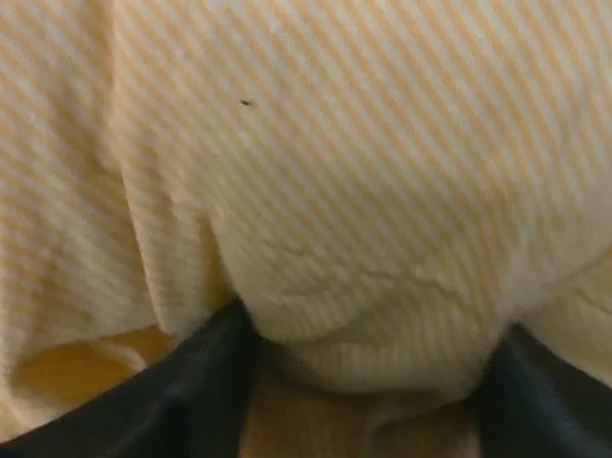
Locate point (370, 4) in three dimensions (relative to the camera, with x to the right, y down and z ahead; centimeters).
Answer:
(0.9, -2.9, 9.6)

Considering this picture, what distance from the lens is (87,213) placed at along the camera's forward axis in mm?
120

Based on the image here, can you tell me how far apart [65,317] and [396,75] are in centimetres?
6.9

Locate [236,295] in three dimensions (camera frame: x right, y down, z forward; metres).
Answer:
(-0.011, 0.011, 0.123)

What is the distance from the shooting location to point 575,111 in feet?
0.315

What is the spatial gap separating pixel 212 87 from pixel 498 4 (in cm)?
4.0

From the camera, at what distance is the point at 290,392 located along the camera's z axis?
12.7cm

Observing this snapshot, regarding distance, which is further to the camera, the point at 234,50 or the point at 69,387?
the point at 69,387

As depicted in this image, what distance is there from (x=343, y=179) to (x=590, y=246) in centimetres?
3.7

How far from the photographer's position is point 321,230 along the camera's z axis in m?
0.107

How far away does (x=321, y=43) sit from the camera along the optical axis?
0.099 metres

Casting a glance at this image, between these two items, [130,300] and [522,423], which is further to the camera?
[130,300]

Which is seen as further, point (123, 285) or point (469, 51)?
point (123, 285)

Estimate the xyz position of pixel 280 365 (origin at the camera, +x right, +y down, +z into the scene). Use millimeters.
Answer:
(-4, 23, 124)

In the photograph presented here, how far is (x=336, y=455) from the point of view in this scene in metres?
0.128

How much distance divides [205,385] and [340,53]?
49 millimetres

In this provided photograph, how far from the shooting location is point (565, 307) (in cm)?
11.5

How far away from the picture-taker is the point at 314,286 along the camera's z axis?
110 millimetres

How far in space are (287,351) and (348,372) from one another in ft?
0.035

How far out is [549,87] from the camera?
0.096 meters

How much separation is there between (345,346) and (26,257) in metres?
0.053
